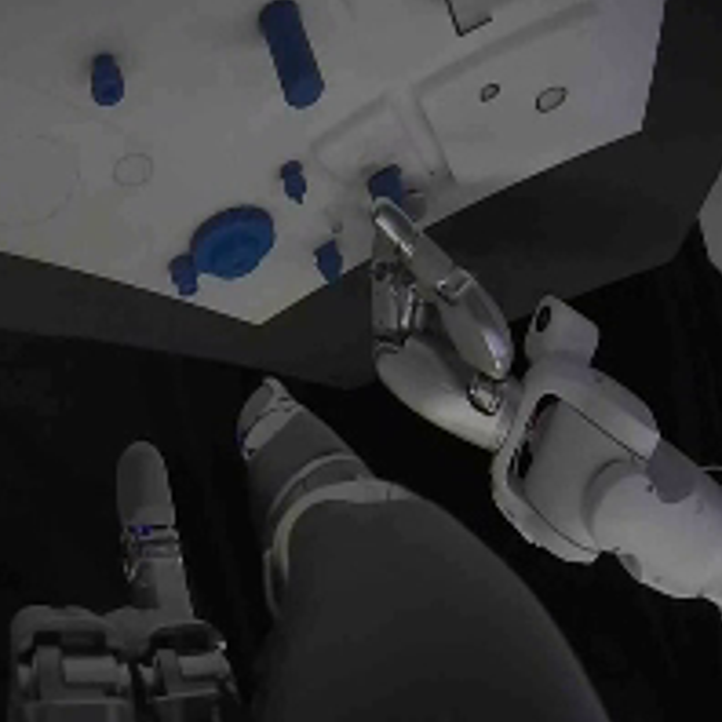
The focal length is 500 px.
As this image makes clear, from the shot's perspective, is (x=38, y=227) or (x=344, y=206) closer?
(x=38, y=227)

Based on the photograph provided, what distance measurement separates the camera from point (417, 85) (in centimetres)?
28.9

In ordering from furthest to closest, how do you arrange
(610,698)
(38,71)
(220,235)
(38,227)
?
(610,698) > (220,235) > (38,227) > (38,71)

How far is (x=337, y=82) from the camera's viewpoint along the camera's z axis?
267mm

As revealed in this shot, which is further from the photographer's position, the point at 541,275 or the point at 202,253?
the point at 541,275

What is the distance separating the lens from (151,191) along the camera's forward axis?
28.1 cm

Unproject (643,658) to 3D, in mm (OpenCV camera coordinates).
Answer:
(705, 502, 994)

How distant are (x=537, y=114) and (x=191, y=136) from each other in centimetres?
22.6

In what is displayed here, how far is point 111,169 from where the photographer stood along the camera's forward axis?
249 millimetres

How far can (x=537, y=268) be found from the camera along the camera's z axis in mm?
635

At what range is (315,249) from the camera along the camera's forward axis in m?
0.43

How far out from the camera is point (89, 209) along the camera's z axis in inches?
10.50

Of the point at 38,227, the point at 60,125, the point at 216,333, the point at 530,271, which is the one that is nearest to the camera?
the point at 60,125

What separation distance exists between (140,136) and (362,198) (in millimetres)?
167

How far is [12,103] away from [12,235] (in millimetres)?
91

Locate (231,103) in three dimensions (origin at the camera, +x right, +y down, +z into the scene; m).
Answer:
(-0.059, -0.107, 0.239)

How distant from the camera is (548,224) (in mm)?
521

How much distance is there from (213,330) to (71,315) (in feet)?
0.55

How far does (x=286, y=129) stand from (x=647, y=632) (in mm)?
1188

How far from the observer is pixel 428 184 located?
38.2 centimetres

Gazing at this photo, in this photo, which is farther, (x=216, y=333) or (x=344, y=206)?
(x=216, y=333)

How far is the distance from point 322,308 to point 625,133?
0.33m

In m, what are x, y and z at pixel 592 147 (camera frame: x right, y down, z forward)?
(0.192, -0.150, 0.393)
